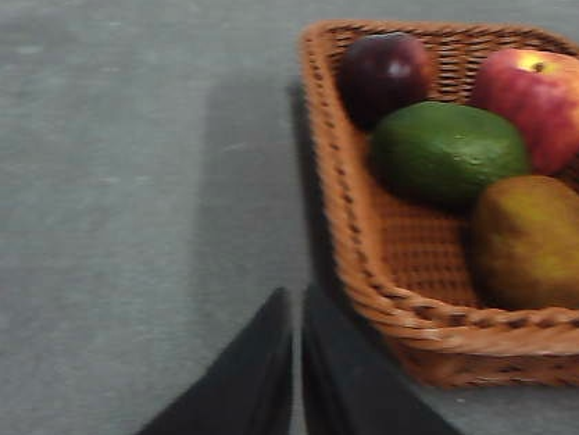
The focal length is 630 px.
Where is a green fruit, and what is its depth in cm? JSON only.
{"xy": [449, 149], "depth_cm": 32.5}
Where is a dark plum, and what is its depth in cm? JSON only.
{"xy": [383, 74], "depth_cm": 39.3}
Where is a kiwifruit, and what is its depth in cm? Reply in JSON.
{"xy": [542, 242], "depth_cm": 27.0}
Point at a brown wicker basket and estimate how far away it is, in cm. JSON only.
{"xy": [336, 181], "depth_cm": 27.7}
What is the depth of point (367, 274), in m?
0.23
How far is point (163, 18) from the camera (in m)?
0.60
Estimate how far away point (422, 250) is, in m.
0.33
